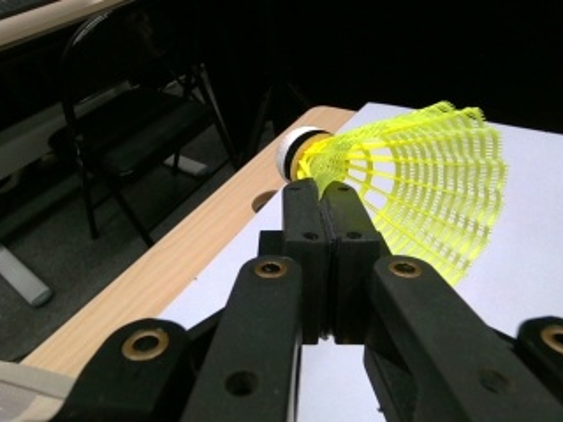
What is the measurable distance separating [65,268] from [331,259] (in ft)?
4.895

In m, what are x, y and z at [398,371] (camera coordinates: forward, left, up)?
(0.069, -0.021, -0.030)

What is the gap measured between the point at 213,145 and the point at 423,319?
1795mm

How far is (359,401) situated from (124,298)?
0.267 meters

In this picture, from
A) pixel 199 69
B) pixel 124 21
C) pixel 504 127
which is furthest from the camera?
pixel 199 69

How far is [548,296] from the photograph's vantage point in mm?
316

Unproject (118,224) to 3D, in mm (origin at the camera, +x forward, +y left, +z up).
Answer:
(1489, 632, -51)

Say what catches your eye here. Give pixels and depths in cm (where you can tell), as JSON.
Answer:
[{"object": "table", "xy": [182, 264], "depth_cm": 43.2}, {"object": "shuttlecock", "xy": [409, 189]}]

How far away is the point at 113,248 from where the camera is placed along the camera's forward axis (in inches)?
54.76

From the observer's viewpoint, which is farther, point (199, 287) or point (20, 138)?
point (20, 138)

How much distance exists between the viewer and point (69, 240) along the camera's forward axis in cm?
146.1

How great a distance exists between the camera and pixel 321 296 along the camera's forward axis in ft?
0.284

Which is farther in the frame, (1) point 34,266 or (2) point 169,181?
(2) point 169,181

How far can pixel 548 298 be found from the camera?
1.032ft

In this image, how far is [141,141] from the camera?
108.4 cm

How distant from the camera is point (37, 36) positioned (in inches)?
33.04

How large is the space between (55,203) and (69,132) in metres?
0.873

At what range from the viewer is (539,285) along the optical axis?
32.5 centimetres
